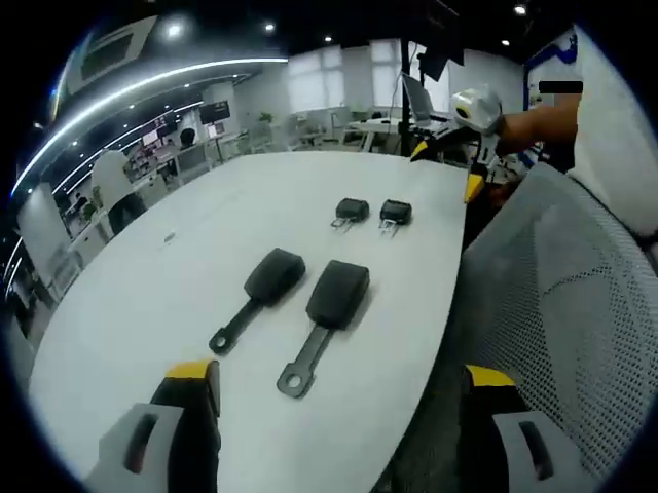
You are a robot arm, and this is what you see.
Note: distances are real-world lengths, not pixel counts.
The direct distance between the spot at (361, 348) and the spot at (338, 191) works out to 312 millimeters.
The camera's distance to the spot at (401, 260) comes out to 269 millimeters.
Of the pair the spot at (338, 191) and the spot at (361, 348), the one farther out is the spot at (338, 191).
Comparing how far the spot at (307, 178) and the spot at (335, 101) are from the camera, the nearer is the spot at (307, 178).
